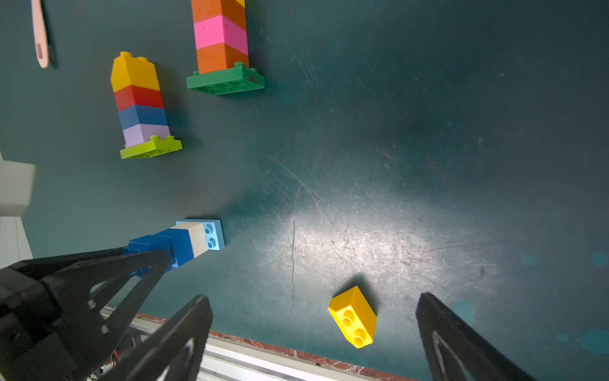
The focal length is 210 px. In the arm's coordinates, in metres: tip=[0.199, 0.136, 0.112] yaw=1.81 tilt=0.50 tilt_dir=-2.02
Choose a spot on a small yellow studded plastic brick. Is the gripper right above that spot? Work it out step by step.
Small yellow studded plastic brick: pixel (352, 312)
Spot straight below the gripper: (356, 230)
Gap right in the picture ≈ 0.004 m
Gap up in the picture ≈ -0.056 m
Picture right, in the arm's axes = (cos(yaw), sin(yaw)) = (cos(1.81), sin(1.81)) = (-0.237, 0.972)
Picture up, in the arm's axes = (-sin(yaw), cos(yaw)) = (-0.972, -0.237)
Move = gap right · picture right + gap up · picture up = 0.004 · (-0.237, 0.972) + (-0.056) · (-0.972, -0.237) = (0.053, 0.017) m
Target = tip + move = (0.199, 0.136) + (0.053, 0.017) = (0.252, 0.153) m
Length of the move = √(0.053² + 0.017²) = 0.056 m
Lined up (within 0.02 m)? 0.056 ≥ 0.02, so no
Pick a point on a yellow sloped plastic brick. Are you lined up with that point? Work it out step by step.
Yellow sloped plastic brick: pixel (134, 72)
Spot straight below the gripper: (356, 230)
Gap right in the picture ≈ -0.236 m
Gap up in the picture ≈ 0.143 m
Picture right, in the arm's axes = (cos(yaw), sin(yaw)) = (cos(1.81), sin(1.81)) = (-0.237, 0.972)
Picture up, in the arm's axes = (-sin(yaw), cos(yaw)) = (-0.972, -0.237)
Move = gap right · picture right + gap up · picture up = -0.236 · (-0.237, 0.972) + 0.143 · (-0.972, -0.237) = (-0.083, -0.263) m
Target = tip + move = (0.199, 0.136) + (-0.083, -0.263) = (0.116, -0.127) m
Length of the move = √((-0.083)² + (-0.263)²) = 0.276 m
Lined up (within 0.02 m)? 0.276 ≥ 0.02, so no
